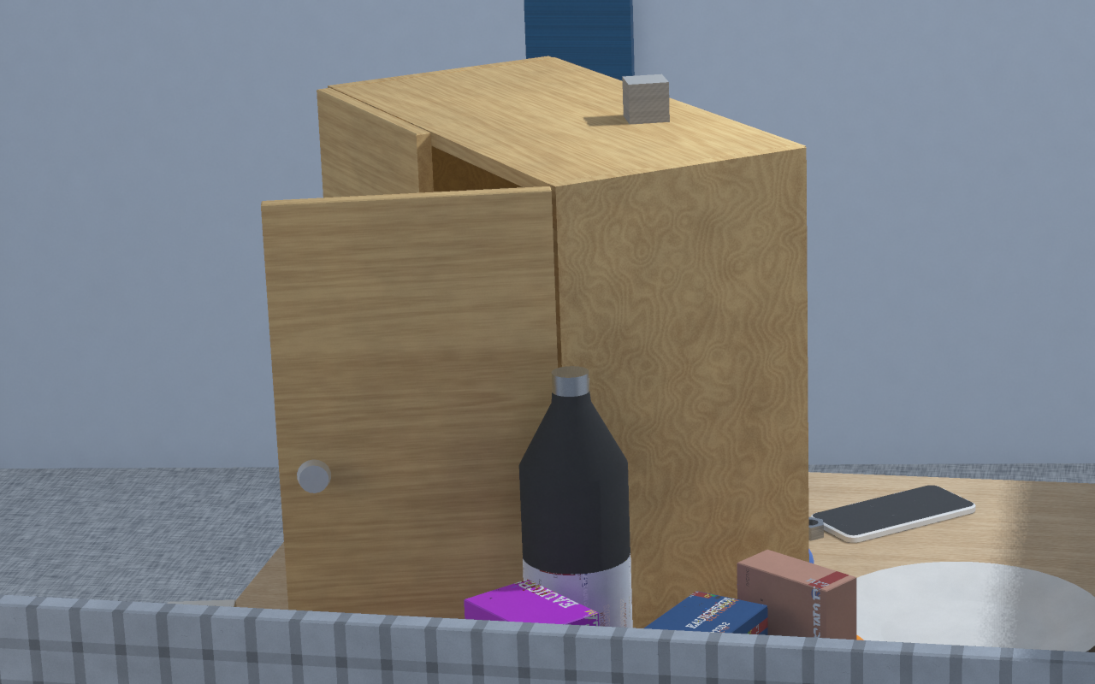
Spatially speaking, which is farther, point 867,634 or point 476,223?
point 867,634

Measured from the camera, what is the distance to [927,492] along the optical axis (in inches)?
106.75

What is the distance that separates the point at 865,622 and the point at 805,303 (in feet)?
1.011

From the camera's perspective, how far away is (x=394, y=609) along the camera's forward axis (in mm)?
2250

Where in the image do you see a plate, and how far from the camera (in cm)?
[974,607], 243.8 cm

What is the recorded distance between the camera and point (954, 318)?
16.943ft

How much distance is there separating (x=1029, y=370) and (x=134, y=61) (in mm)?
1818

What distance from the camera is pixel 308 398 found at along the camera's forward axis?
219.0 centimetres

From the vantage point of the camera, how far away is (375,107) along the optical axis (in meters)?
2.476

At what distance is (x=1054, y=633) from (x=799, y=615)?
38.5 centimetres

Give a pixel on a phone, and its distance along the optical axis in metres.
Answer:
[894,513], 2.658 metres

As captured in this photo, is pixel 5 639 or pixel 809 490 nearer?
pixel 5 639

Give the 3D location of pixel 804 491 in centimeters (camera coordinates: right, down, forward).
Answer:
(22.5, 13.0, 235.0)

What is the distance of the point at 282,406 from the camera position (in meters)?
2.190

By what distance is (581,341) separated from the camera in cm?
220.8

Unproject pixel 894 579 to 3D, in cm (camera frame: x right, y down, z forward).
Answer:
(31.9, 21.9, 247.7)

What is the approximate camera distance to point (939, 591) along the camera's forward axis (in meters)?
2.466

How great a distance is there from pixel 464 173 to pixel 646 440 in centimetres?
48.8
